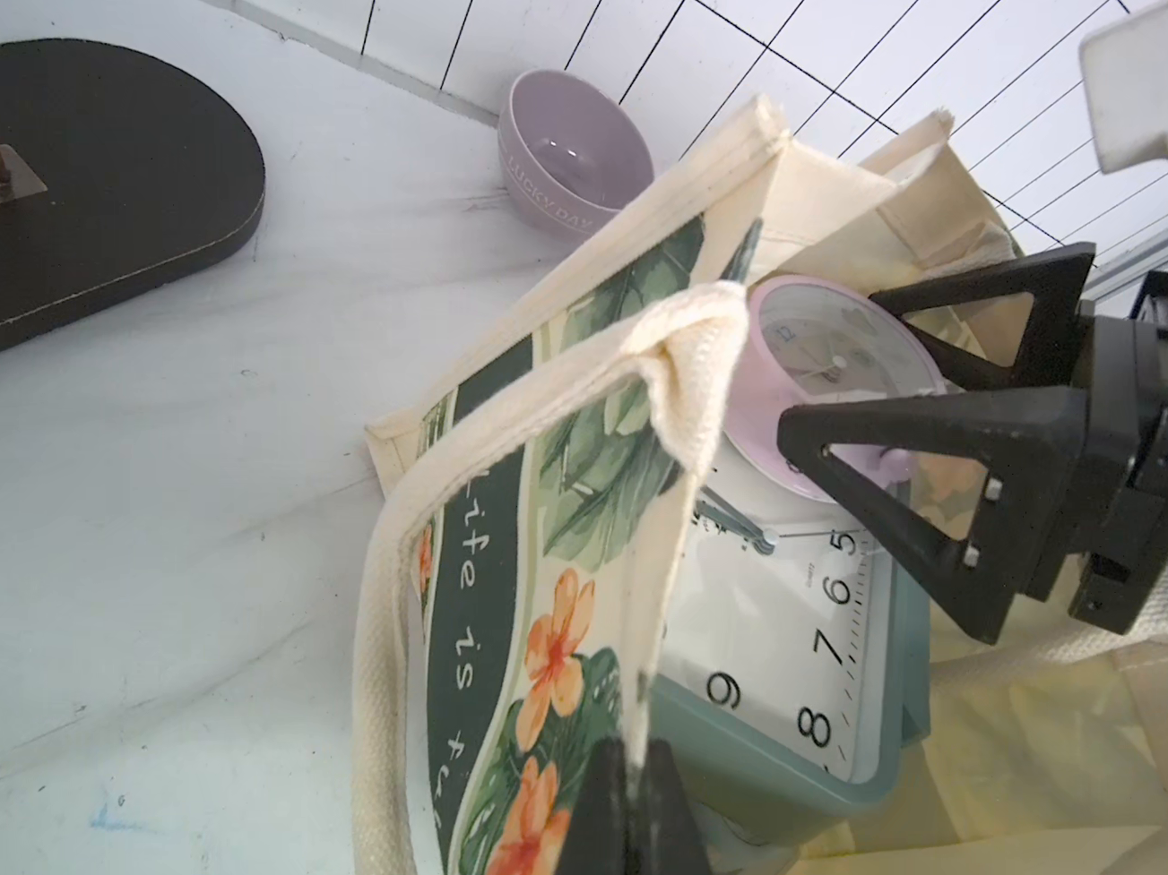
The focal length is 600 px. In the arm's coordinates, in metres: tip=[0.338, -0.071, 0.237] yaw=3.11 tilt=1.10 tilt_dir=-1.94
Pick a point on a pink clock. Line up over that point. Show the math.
Pink clock: pixel (828, 349)
Where the gripper would land: (336, 791)
Error right in the image ≈ 0.108 m
Error up in the image ≈ 0.133 m
Image right, in the arm's axes = (cos(yaw), sin(yaw)) = (cos(3.11), sin(3.11)) = (-1.000, 0.032)
Image up, in the arm's axes = (-sin(yaw), cos(yaw)) = (-0.032, -1.000)
Move = error right * image right + error up * image up = 0.108 * (-1.000, 0.032) + 0.133 * (-0.032, -1.000) = (-0.112, -0.130) m
Target = tip + move = (0.338, -0.071) + (-0.112, -0.130) = (0.226, -0.201) m
Length of the move = sqrt((-0.112)^2 + (-0.130)^2) = 0.172 m
Already lined up (within 0.02 m)? 0.172 >= 0.02, so no
